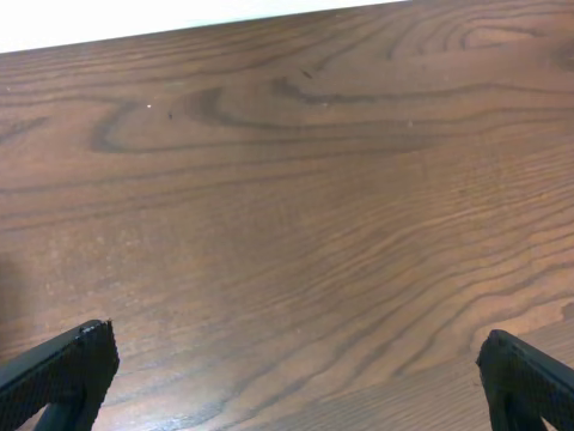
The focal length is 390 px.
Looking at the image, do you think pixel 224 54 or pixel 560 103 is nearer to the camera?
pixel 224 54

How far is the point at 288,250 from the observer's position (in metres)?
0.340

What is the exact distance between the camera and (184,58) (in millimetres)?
356

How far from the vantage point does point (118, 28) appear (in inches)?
13.72

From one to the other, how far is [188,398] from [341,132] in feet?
0.867

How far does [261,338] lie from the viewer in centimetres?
32.4

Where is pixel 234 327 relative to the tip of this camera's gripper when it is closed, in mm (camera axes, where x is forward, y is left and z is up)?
(228, 45, -58)

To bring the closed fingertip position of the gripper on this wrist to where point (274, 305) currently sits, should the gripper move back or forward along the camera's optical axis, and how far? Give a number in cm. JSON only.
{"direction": "forward", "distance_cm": 23.5}

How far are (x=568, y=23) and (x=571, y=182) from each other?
0.619 feet

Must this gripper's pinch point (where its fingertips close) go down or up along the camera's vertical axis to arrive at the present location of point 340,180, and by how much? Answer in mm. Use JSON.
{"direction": "up", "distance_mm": 67}

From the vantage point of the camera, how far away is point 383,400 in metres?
0.328

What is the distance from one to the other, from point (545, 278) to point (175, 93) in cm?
39.1

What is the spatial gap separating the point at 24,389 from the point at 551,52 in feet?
1.739

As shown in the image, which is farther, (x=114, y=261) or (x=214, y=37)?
(x=214, y=37)

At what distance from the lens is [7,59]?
333mm

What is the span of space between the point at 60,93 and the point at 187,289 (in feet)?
0.658

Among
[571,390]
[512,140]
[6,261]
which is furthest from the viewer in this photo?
[512,140]

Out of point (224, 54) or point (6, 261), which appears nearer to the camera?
point (6, 261)

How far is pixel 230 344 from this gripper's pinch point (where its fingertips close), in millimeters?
241

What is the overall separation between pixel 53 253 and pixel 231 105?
0.635 ft

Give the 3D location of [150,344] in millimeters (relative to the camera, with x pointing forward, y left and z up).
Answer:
(311, 109, -103)

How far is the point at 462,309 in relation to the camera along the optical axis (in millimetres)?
352

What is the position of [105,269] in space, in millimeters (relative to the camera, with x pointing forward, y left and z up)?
(316, 147, -44)

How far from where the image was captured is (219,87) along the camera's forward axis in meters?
0.356

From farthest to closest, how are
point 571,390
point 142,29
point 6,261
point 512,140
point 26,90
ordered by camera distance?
point 512,140 → point 142,29 → point 26,90 → point 6,261 → point 571,390

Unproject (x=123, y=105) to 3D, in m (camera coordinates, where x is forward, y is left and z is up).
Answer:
(0.341, 0.143, 0.096)

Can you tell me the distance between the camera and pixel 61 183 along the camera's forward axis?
323 millimetres
